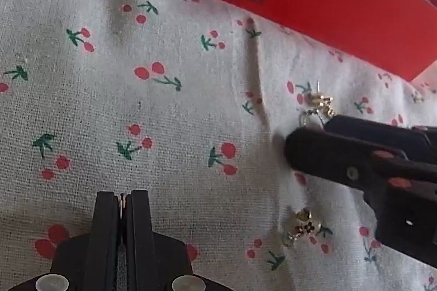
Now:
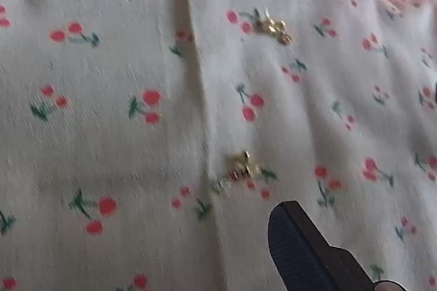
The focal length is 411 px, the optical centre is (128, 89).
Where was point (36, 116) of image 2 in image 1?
[121, 153]
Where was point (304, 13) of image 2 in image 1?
[347, 90]
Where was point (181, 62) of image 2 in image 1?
[253, 120]
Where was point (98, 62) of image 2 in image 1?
[181, 107]
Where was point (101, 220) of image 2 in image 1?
hidden
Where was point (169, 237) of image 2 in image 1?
[248, 285]
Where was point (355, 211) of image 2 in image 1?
[392, 269]
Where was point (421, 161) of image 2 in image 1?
out of view
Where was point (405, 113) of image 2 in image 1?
hidden
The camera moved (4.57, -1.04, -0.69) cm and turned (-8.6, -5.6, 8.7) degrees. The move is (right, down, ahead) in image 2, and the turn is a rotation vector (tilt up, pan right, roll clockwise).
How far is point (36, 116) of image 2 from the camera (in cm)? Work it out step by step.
Same point in image 1: (121, 153)
Lens distortion: small
Without the rotation = (121, 153) rotated by (8.6, 5.6, -8.7) degrees = (166, 88)
Disparity in x = 166 - 36 = 130 px
Pixels from centre = 166 - 128 = 38 px
Depth = (focal length * move right - pixels from centre * move ahead) / disparity = (411 * 4.57 - 38 * (-0.69)) / 130 = (1878.27 - (-26.22)) / 130 = 1904.49 / 130 = 14.6 cm
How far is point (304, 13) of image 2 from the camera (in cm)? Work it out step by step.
Same point in image 1: (347, 90)
Lens distortion: too large to triangulate
Estimated depth ~ 18.9 cm
